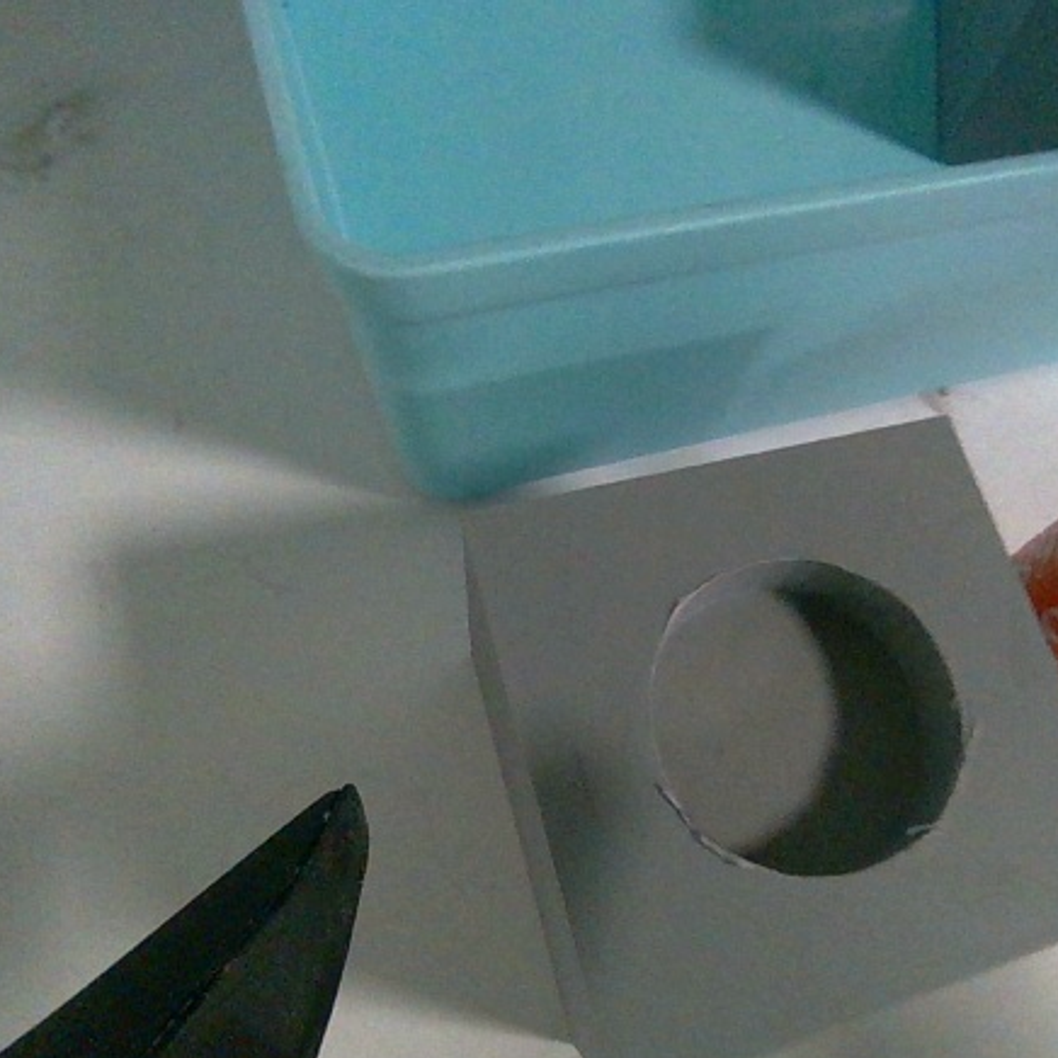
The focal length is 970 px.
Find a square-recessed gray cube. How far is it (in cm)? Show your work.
Location: (952, 843)
Opposite edges: (674, 472), (877, 1008)
Apparent size = sqrt((877 - 674)^2 + (1008 - 472)^2) = 573 px
Actual size: about 8.7 cm
Distance from the camera = focal length * actual size / apparent size = 970 * 8.7 / 573 = 14.7 cm
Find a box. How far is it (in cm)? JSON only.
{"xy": [600, 241], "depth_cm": 14.8}
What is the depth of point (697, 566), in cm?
15.6
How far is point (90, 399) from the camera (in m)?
0.234
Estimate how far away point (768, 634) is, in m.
0.160
